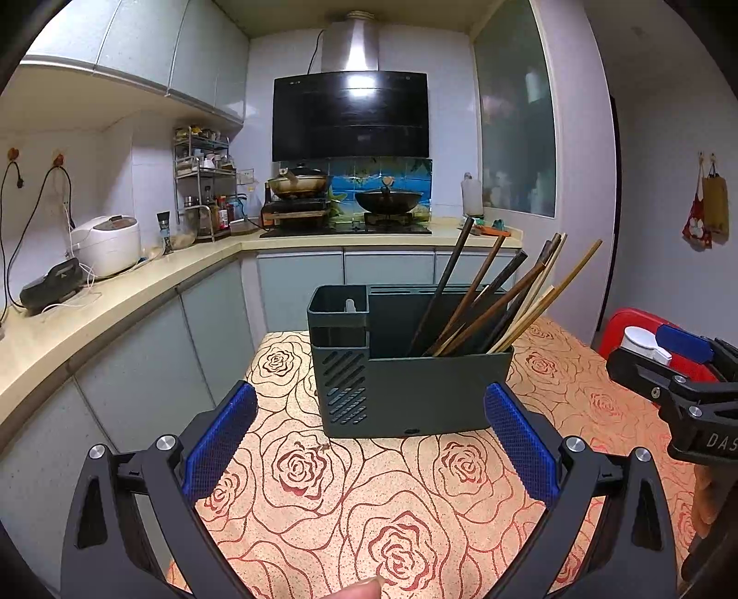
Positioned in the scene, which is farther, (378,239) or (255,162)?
(255,162)

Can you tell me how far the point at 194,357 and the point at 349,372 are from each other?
0.728 meters

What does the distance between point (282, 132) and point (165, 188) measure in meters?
0.690

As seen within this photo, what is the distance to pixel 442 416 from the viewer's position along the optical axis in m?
0.298

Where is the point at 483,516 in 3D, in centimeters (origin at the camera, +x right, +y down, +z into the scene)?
(10.9, 20.0, 19.8)

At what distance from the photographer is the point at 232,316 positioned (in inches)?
41.75

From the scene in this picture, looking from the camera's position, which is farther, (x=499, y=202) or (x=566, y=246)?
(x=499, y=202)

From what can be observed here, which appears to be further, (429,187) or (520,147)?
(429,187)

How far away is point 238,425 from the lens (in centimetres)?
9.2

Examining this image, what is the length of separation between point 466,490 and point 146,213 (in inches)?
53.35

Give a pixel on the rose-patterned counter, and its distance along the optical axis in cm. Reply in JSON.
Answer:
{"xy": [415, 498], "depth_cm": 22.9}

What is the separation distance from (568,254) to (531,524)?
94.2 cm

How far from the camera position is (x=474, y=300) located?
27.8cm

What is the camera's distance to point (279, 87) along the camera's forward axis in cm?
117.7

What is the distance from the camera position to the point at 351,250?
111.2cm

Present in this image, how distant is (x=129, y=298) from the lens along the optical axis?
1.536ft

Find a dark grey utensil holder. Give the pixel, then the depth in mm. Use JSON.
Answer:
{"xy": [415, 396], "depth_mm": 285}

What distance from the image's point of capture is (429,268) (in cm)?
113.5

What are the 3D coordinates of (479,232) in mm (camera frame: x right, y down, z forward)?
(486, -321, 1158)
